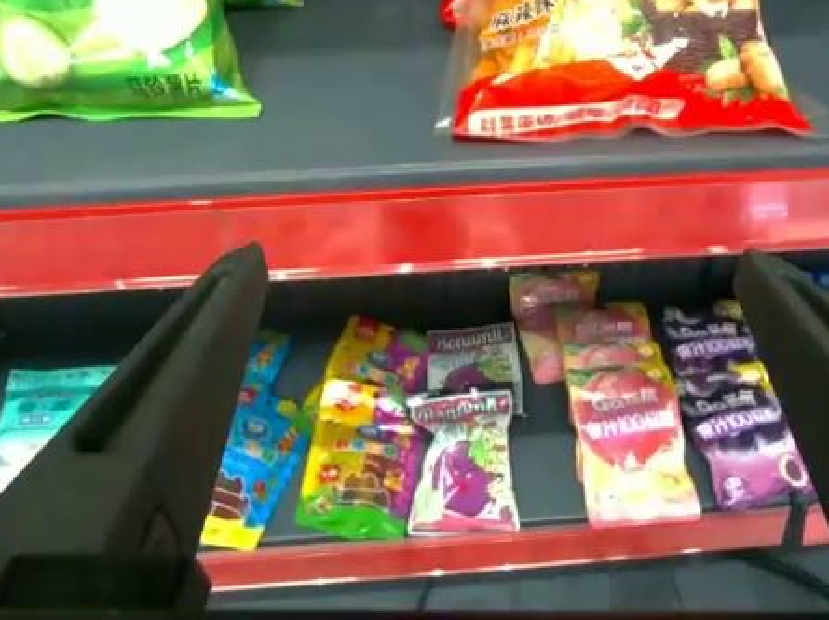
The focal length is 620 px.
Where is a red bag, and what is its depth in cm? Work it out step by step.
Position in the image: (621, 43)
Edge pixels: (453, 45), (770, 45)
Apparent span = 770 − 453 = 317 px
Real span ≈ 15.6 cm
Depth = focal length × real span / apparent span = 620 × 15.6 / 317 = 30.5 cm
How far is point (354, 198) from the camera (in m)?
0.279
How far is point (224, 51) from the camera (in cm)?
32.6
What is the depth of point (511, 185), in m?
0.282
